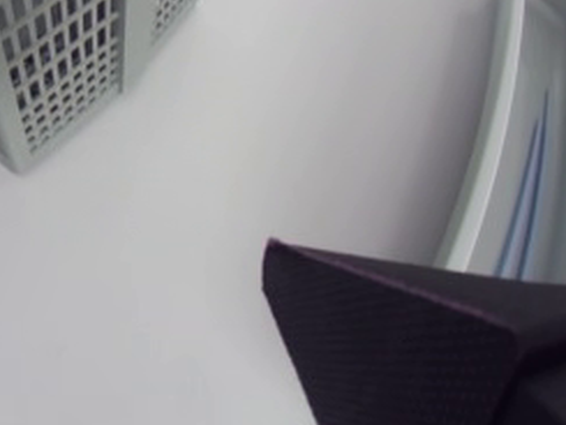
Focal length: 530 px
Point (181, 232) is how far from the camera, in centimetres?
22.4 cm
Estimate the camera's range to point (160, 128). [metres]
0.239 m
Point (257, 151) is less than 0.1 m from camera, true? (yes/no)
no
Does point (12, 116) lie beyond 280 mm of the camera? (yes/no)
no
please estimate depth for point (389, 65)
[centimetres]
29.5 cm
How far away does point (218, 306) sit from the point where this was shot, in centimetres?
21.7 cm
